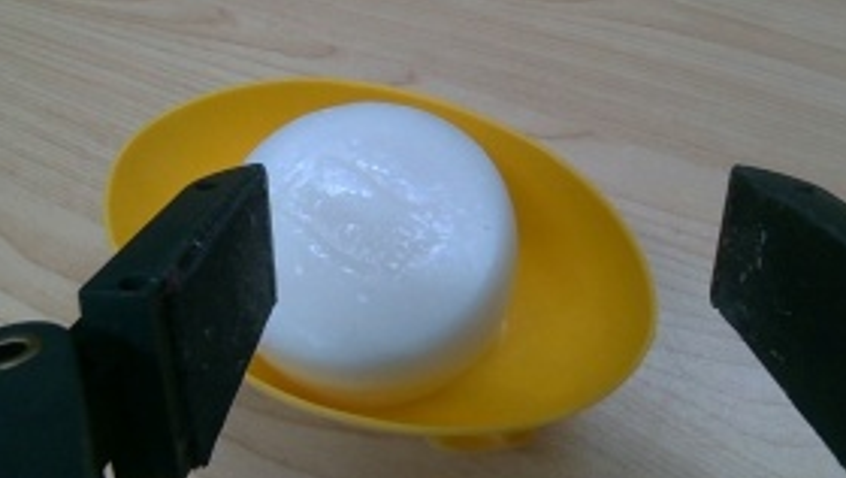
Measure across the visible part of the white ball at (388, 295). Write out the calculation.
Real size ≈ 6.5 cm
Edges: (376, 105), (395, 401)
Size in the image = √((395 − 376)² + (401 − 105)²) = 297 px
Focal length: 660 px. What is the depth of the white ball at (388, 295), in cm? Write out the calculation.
Distance = focal length × real size ÷ size in the image = 660 × 6.5 ÷ 297 = 14.4 cm
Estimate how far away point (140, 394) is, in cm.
6.6
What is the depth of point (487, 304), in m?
0.13
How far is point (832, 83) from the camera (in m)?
0.23
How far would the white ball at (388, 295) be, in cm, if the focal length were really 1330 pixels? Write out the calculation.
Distance = focal length × real size ÷ size in the image = 1330 × 6.5 ÷ 297 = 29.1 cm
